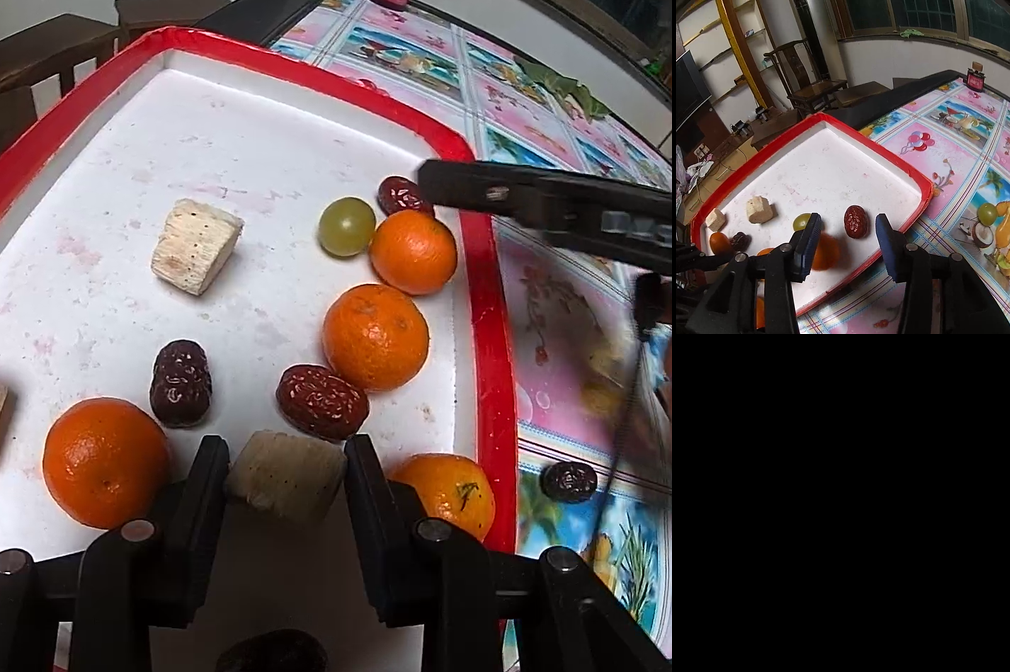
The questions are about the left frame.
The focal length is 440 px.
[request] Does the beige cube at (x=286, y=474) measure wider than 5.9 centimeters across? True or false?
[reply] false
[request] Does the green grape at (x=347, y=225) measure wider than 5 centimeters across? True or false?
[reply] false
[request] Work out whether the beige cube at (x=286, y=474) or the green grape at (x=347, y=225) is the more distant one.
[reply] the green grape
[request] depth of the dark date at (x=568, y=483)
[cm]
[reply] 15.0 centimeters
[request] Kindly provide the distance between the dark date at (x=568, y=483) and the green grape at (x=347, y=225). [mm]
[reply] 145 millimeters
